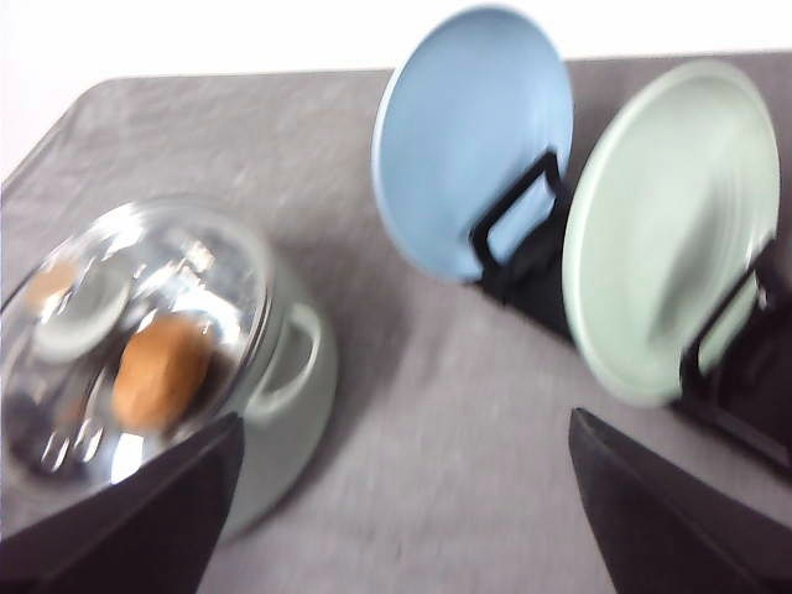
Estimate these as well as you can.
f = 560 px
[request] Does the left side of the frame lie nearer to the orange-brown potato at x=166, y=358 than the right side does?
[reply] yes
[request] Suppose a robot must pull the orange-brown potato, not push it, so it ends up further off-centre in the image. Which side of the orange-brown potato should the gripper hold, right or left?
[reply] left
